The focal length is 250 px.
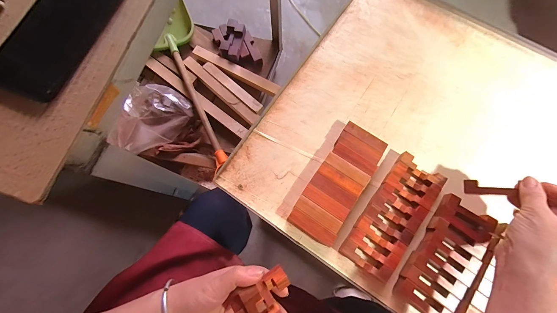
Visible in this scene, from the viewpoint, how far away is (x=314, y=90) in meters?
0.493

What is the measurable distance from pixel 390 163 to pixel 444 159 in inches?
3.86

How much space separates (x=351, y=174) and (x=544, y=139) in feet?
1.265

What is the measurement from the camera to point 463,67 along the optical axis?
0.497 meters

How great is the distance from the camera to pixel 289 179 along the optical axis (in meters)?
0.445

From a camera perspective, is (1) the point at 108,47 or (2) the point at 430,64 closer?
(1) the point at 108,47

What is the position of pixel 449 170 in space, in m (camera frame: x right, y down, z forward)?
(0.299, 0.024, 0.443)

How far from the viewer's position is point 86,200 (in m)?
1.011

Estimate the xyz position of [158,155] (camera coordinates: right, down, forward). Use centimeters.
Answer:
(-40.4, -0.2, 85.5)

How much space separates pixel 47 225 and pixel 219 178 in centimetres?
102.0

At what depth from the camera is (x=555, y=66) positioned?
0.477 metres

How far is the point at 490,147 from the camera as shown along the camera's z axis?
19.02 inches

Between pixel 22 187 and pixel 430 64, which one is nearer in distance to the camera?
pixel 22 187

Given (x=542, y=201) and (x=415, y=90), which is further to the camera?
(x=415, y=90)

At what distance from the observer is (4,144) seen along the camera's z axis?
23.6 centimetres

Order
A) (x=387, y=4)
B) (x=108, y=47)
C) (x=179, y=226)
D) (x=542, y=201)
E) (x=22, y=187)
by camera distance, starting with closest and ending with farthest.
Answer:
(x=22, y=187)
(x=108, y=47)
(x=542, y=201)
(x=179, y=226)
(x=387, y=4)

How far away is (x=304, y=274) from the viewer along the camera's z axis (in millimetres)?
929

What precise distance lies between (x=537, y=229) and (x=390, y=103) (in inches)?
11.04

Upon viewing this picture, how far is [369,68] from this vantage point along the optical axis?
19.76 inches

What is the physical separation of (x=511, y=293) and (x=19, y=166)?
0.516 meters

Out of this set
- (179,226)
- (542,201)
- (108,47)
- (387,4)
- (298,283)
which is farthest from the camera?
(298,283)

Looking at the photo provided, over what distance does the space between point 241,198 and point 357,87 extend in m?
0.306

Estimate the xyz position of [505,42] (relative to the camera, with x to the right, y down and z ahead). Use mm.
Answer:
(446, -225, 497)
